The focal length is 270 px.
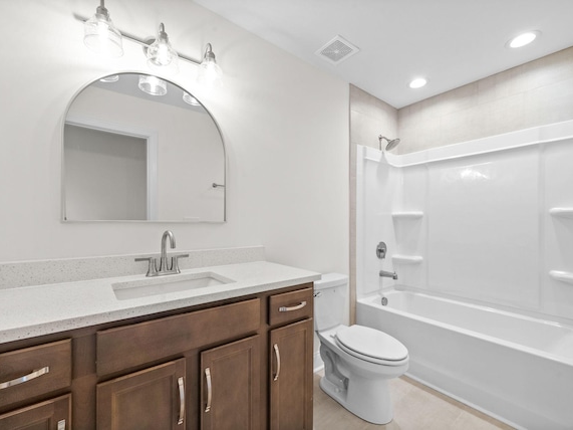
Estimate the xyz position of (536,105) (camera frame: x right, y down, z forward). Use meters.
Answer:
(2.01, -0.88, 2.12)

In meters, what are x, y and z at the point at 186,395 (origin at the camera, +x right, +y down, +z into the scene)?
(-0.36, 0.65, 0.99)

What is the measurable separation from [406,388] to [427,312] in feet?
2.94

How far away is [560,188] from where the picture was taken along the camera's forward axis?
1.96 metres

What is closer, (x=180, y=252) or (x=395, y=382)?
(x=180, y=252)

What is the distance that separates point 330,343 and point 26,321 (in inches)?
62.5

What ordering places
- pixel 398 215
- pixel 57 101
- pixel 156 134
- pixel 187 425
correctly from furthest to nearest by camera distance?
pixel 398 215, pixel 156 134, pixel 57 101, pixel 187 425

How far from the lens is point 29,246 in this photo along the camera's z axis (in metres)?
1.20

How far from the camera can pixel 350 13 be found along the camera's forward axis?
1.67m

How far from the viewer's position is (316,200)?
7.31ft

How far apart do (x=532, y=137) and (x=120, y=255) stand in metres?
2.97

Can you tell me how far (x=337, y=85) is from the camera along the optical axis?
2.41m

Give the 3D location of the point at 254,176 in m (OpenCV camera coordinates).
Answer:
(-0.22, -0.26, 1.87)

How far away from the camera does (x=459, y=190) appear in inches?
98.8

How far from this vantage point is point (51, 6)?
48.7 inches

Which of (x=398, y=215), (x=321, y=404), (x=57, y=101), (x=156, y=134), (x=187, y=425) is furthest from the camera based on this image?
(x=398, y=215)

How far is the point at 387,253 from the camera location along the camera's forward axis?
2.83 metres

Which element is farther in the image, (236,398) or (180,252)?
(180,252)

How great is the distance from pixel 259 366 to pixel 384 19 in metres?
2.11

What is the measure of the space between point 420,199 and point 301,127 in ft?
5.11

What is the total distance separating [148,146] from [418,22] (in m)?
1.85

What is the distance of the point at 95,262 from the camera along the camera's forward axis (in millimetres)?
1302

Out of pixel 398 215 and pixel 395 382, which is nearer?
pixel 395 382
